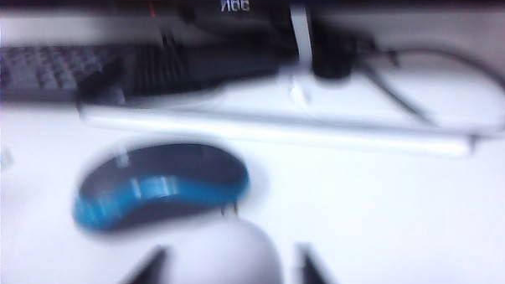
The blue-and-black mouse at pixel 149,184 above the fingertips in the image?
yes
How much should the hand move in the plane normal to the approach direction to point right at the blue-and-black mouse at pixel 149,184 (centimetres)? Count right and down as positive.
-5.6, 5.8
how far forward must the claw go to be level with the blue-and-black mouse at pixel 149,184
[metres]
0.081
